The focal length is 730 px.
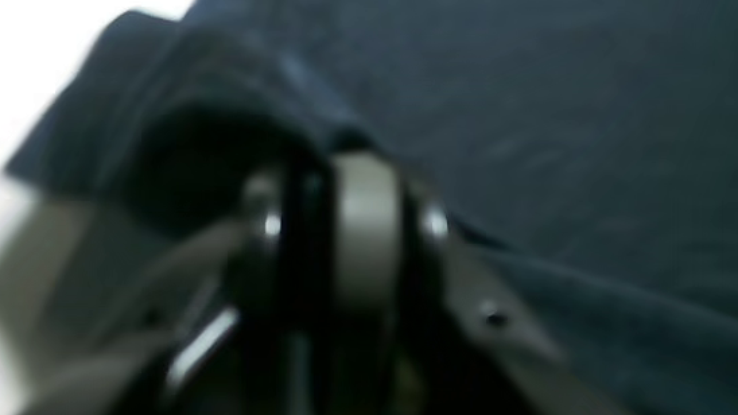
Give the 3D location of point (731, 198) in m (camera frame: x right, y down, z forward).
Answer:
(0.113, -0.002, 0.235)

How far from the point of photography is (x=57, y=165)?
0.15 metres

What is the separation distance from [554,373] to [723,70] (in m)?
0.22

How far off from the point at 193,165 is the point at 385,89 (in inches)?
3.20

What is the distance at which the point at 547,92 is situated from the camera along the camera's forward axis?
226 millimetres

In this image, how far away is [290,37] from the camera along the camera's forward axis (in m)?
0.20

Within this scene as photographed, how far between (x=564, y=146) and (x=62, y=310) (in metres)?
0.15

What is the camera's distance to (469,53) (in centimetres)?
22.1

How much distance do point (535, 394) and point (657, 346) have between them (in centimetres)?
13.7

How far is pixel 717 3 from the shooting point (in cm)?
27.6

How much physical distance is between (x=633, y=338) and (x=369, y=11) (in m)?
0.12

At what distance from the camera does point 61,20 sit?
0.569ft

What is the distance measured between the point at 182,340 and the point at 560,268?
13.6cm

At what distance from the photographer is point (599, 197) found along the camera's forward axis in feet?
0.71

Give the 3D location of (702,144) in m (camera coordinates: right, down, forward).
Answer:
(0.106, -0.019, 0.241)

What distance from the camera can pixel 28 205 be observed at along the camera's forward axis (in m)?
0.15

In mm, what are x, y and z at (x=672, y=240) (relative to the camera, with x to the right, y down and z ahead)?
(88, 10, 218)

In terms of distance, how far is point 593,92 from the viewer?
233 mm
